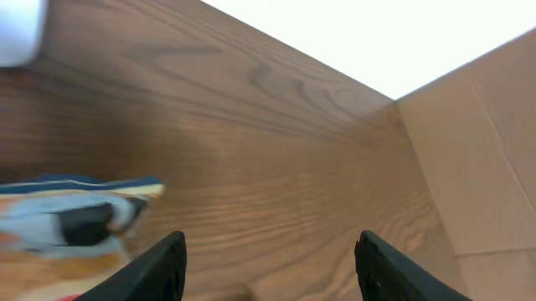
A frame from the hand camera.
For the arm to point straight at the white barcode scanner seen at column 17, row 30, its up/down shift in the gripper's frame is 6.7 centimetres up.
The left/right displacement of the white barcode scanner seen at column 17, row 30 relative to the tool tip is 13.4 centimetres to the left.
